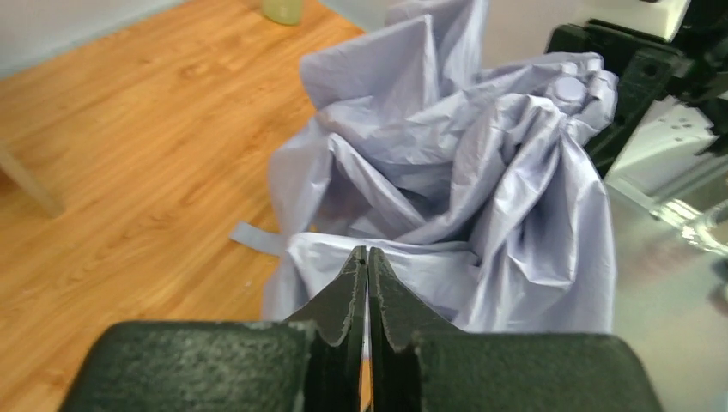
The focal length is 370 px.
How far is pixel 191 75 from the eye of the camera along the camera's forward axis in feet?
2.098

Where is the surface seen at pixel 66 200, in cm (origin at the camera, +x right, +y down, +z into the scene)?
(-39.9, -1.2, 48.1)

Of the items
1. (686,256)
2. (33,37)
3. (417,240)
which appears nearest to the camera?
(417,240)

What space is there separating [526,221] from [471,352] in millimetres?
195

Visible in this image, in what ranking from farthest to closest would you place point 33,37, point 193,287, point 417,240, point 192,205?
point 33,37 → point 192,205 → point 193,287 → point 417,240

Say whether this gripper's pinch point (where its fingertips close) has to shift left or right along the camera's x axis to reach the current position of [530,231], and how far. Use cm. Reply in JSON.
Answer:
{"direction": "right", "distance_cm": 9.1}

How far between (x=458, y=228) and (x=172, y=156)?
487 millimetres

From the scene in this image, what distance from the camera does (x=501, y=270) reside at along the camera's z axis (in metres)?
0.198

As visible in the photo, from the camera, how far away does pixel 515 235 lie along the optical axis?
0.206m

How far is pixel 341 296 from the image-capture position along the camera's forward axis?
9.2cm

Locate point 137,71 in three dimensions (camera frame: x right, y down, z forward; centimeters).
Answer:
(-39.0, -23.1, 61.5)

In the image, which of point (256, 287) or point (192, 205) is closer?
point (256, 287)

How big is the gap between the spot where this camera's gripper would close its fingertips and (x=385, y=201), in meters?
0.110

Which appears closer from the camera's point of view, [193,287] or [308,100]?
[193,287]

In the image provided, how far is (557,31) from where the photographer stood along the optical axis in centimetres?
24.1

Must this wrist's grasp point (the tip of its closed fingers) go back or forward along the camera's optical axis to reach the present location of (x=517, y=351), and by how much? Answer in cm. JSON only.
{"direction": "back", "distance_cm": 11.6}

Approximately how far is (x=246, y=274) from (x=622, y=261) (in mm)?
637

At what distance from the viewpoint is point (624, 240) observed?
0.685 metres

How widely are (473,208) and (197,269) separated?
1.298 feet

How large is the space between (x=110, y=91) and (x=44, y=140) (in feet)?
0.399

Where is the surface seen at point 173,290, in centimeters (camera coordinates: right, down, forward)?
(-24.5, 10.1, 45.8)

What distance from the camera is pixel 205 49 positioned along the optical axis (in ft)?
2.222

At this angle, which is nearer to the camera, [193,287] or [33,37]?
[193,287]

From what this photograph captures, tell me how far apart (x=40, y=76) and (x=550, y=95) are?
0.720 m

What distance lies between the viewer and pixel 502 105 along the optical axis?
0.690 feet

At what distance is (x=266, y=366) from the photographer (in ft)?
0.104

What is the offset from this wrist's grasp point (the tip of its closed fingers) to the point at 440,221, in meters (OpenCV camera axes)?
(0.043, -0.011, 0.071)
